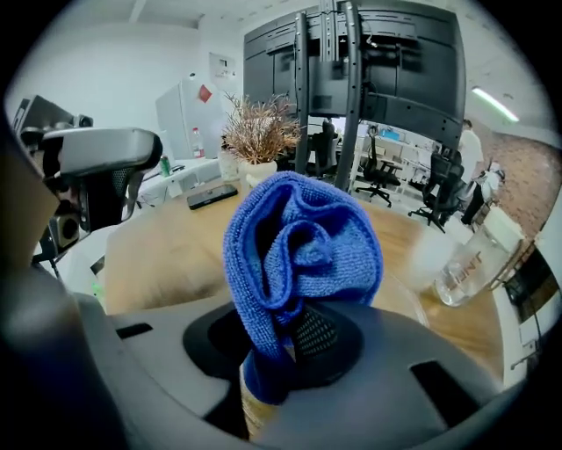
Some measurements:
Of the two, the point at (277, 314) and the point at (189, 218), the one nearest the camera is the point at (277, 314).
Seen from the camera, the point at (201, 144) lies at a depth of 27.5 inches.
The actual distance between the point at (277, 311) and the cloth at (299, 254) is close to 1.5 inches.
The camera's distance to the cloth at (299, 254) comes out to 3.0 inches.
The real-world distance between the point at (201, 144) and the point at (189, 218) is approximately 26.9 inches.
